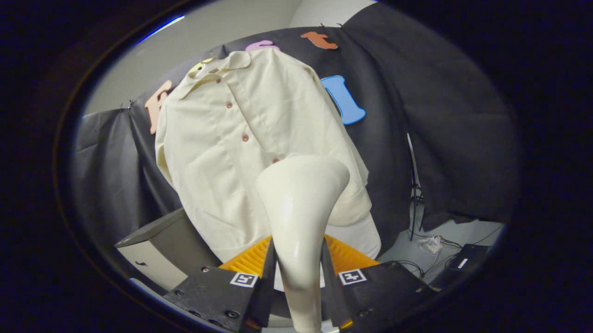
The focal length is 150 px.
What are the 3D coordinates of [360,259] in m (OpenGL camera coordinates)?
(0.044, -0.073, -0.087)

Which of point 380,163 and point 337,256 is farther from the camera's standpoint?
point 380,163

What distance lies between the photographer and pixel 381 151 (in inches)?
25.96

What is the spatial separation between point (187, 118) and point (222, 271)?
1.072ft

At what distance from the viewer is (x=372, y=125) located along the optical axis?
2.079ft

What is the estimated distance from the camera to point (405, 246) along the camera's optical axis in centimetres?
90.7

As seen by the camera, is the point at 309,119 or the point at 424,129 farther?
the point at 424,129

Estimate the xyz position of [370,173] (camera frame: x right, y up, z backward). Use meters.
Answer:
(0.344, -0.003, -0.685)

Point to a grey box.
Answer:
(162,240)

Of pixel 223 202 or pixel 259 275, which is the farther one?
pixel 223 202

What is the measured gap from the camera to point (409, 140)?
0.741 metres

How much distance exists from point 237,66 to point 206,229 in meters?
0.420

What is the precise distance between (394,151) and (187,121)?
85.3 centimetres

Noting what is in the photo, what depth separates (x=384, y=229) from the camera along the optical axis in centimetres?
82.2

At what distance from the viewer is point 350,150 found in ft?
0.859

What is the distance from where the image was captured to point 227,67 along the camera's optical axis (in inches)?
9.25

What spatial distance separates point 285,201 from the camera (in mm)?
123

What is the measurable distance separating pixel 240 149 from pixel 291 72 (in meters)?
0.208
